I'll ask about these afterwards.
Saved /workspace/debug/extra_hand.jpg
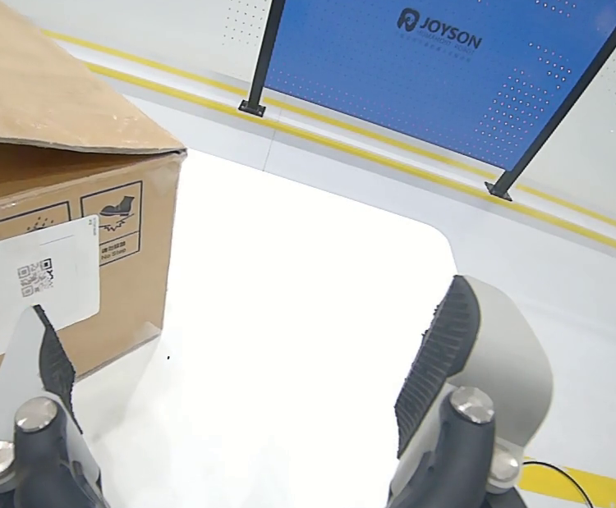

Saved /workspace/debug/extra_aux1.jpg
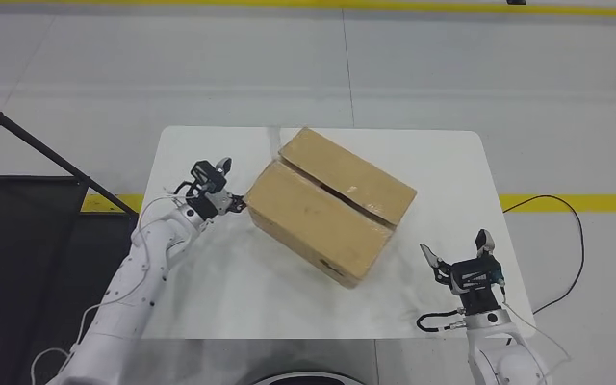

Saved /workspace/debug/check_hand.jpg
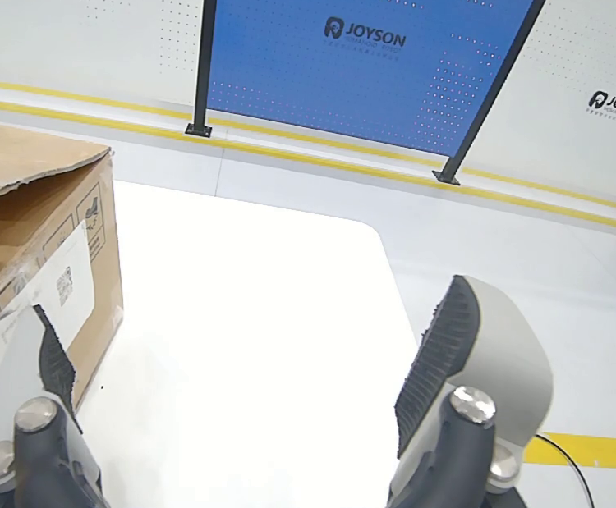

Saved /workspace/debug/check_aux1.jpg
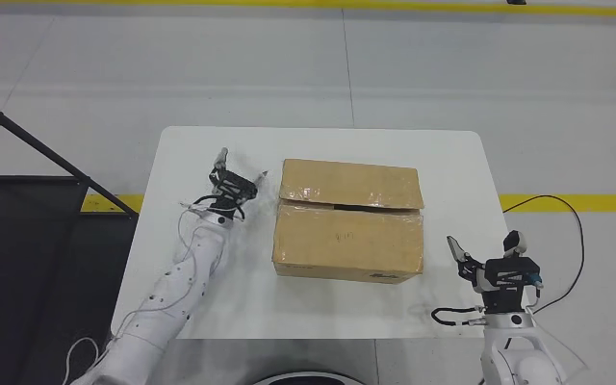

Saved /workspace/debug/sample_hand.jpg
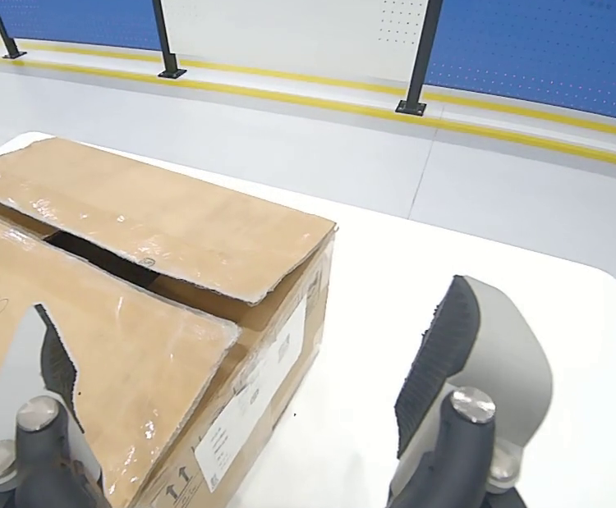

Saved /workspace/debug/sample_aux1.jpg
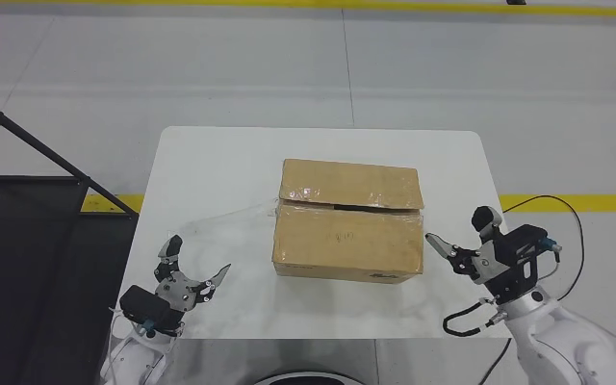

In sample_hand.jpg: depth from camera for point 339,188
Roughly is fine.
1.6 m.
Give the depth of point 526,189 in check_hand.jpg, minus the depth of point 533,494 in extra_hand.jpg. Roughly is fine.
1.6 m.
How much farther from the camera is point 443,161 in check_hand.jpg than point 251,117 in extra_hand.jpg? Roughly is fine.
0.4 m.
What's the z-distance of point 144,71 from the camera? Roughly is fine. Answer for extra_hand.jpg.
2.0 m.
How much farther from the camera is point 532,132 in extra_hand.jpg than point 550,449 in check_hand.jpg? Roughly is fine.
1.1 m.
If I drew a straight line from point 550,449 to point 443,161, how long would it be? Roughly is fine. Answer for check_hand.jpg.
1.8 m.
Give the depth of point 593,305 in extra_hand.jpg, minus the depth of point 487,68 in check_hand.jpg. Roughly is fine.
-0.3 m.
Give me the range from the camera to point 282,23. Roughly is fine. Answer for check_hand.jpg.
1.9 m.
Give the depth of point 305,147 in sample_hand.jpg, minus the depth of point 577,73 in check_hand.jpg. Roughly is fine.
-0.4 m.
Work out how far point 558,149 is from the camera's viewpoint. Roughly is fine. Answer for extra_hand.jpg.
2.3 m.
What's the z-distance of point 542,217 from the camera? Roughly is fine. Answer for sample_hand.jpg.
1.6 m.
